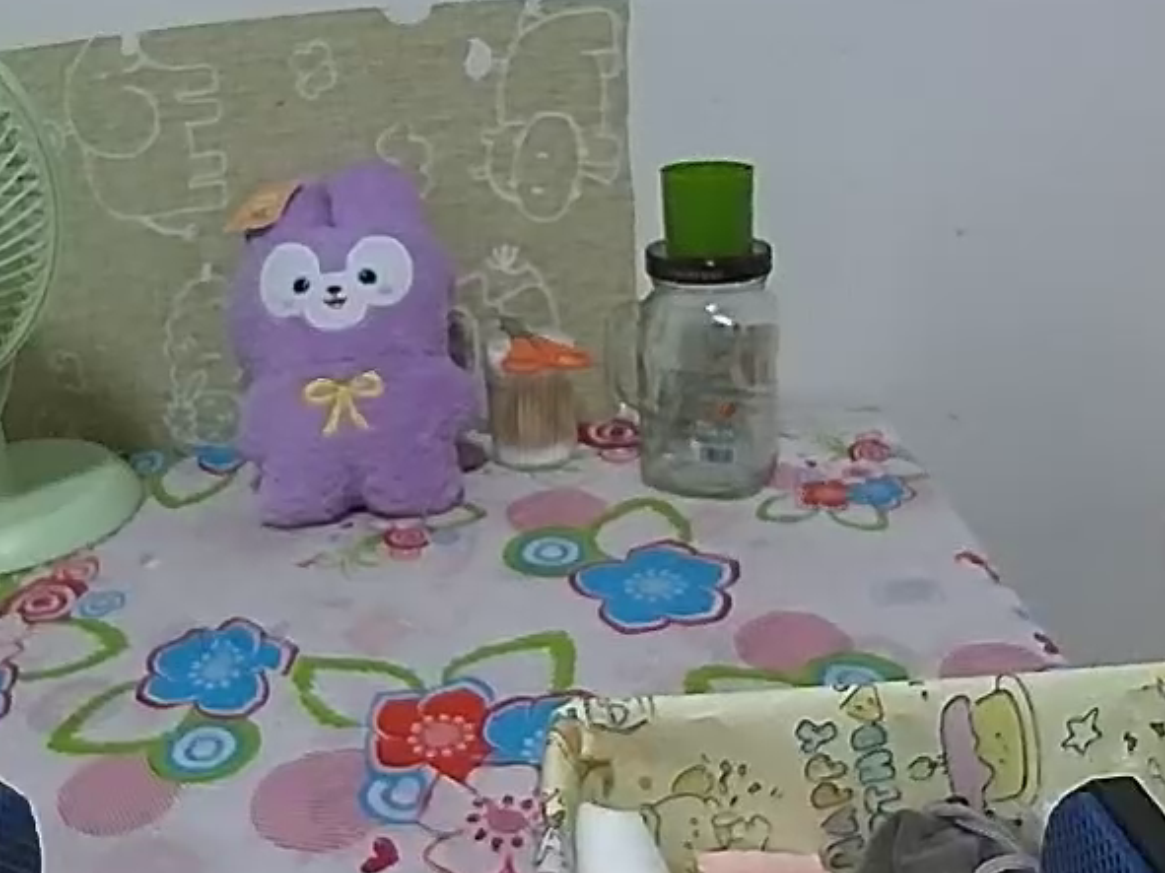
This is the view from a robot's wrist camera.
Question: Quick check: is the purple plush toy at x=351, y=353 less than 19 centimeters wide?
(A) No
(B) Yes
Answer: (B) Yes

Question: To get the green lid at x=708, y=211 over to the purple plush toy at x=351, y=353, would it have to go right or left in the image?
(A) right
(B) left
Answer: (B) left

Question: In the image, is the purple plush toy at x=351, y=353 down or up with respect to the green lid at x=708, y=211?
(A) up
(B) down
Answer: (B) down

